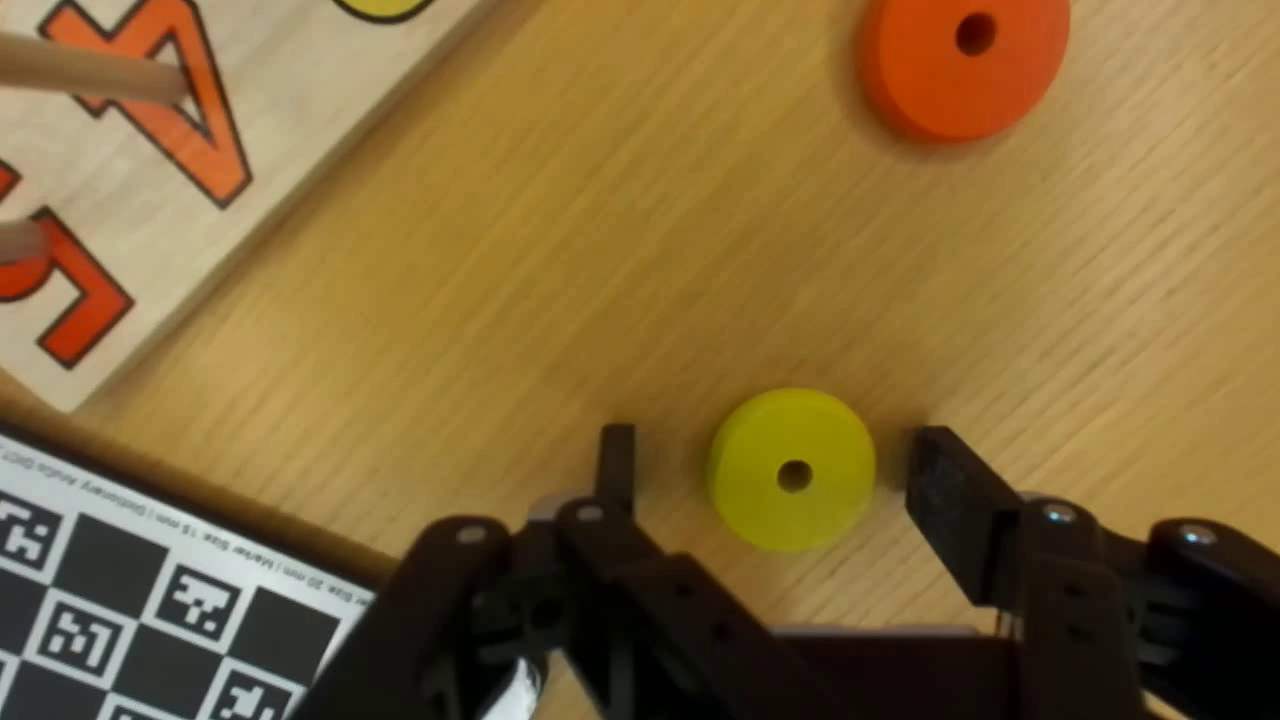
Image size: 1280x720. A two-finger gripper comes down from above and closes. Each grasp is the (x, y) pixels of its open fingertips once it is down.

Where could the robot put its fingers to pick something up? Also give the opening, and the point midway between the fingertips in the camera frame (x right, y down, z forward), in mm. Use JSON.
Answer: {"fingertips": [[667, 515], [906, 400]], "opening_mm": 59, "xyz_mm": [32, 21, 165]}

